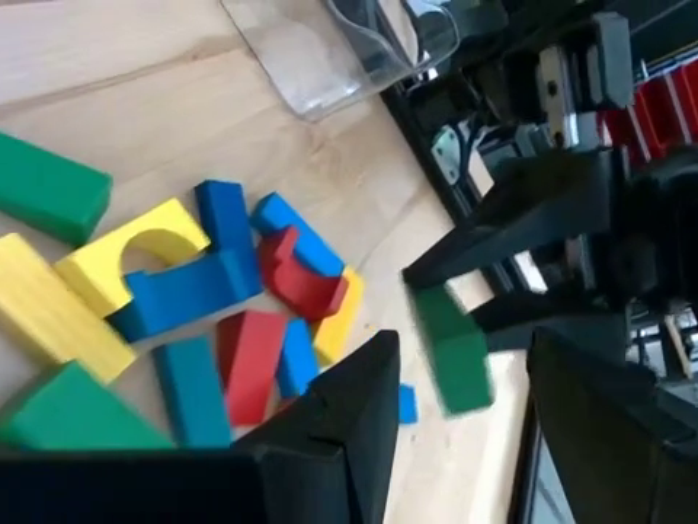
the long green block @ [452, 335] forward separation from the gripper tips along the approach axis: 21 mm
